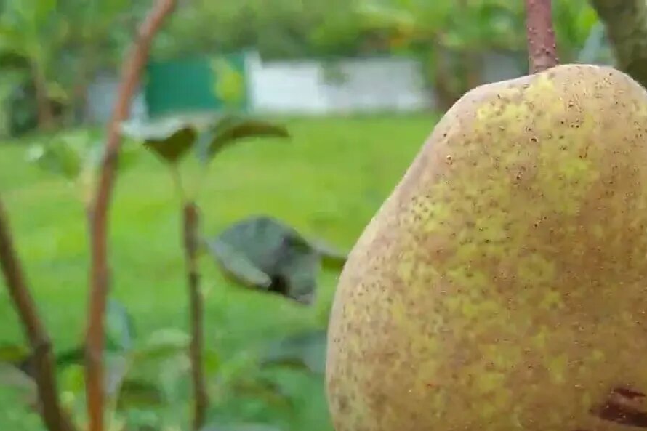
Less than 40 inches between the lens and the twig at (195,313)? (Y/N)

Y.

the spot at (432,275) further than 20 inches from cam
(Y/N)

N.

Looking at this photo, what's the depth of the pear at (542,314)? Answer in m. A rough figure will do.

0.29

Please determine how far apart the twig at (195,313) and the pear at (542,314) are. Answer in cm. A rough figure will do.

22

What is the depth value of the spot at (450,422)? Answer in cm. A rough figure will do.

29

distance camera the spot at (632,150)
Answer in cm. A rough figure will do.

30

